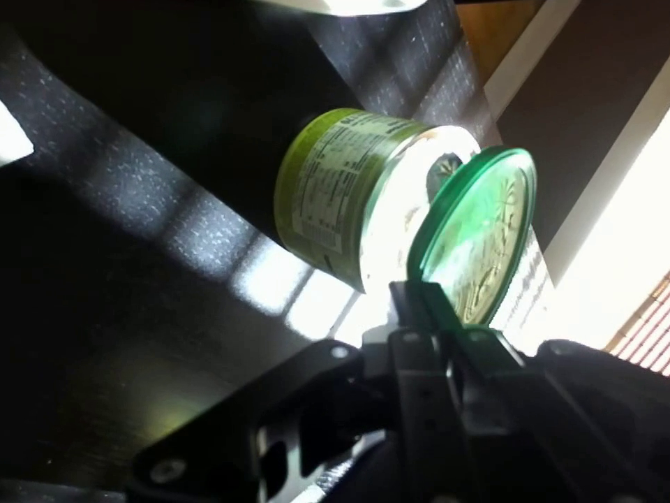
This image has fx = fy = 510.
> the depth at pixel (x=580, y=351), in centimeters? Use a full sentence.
Measured from the camera, pixel (x=580, y=351) is 11.9 centimeters away.
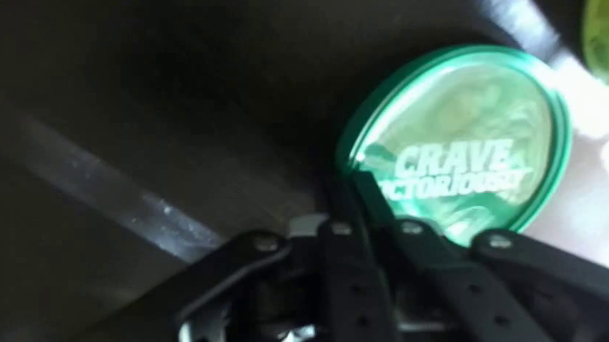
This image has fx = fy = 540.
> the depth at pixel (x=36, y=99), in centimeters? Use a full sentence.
Measured from the camera, pixel (x=36, y=99) is 14.2 centimeters away.
